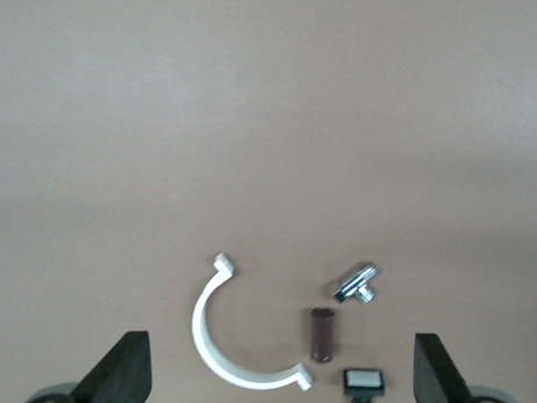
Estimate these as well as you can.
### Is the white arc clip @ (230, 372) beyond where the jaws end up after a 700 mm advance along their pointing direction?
no

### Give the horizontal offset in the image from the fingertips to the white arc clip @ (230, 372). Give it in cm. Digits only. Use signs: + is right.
-9.0

